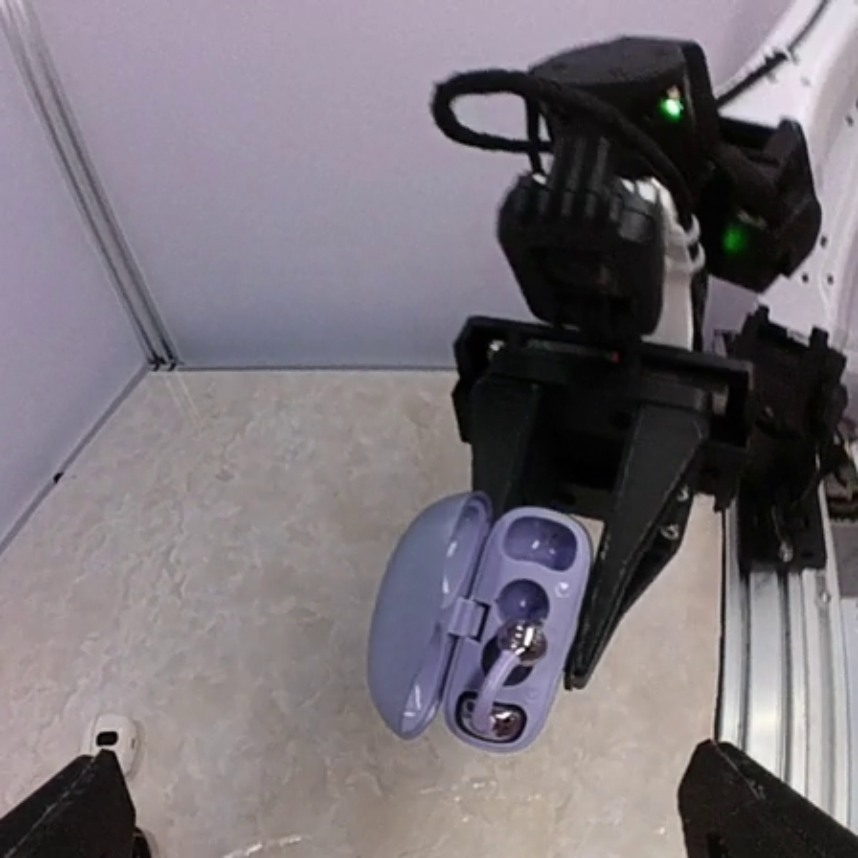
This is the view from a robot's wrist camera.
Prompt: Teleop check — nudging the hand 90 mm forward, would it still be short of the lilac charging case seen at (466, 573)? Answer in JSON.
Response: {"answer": false}

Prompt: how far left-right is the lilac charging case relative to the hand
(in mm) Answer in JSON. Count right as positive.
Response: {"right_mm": 16}

